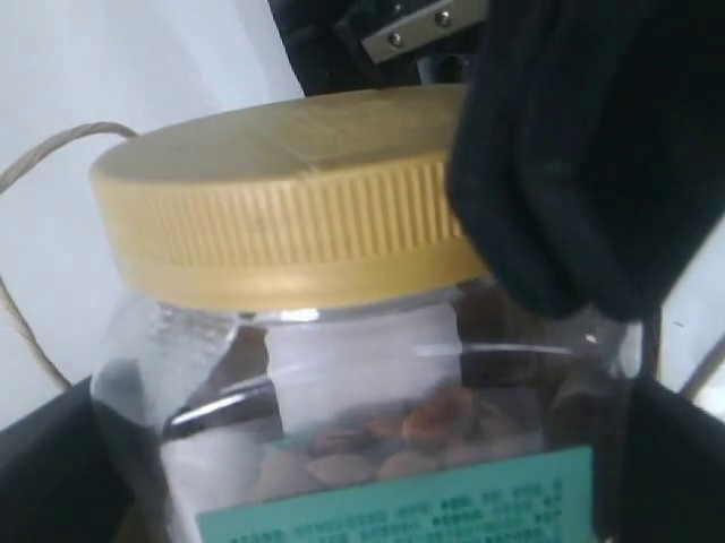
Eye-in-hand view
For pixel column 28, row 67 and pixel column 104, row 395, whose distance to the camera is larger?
Pixel column 28, row 67.

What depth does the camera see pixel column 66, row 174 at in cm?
About 54.4 cm.

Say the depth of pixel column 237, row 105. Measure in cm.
About 74.0 cm.

